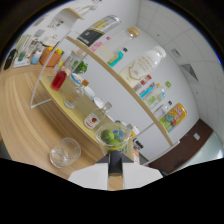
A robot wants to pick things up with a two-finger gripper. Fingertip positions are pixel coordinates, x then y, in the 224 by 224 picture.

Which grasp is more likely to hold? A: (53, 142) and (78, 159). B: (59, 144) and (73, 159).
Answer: A

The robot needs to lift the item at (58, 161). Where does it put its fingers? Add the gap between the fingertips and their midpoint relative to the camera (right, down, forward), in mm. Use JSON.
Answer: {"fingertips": [[55, 140], [77, 163]], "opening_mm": 87, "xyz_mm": [-122, 107, 193]}

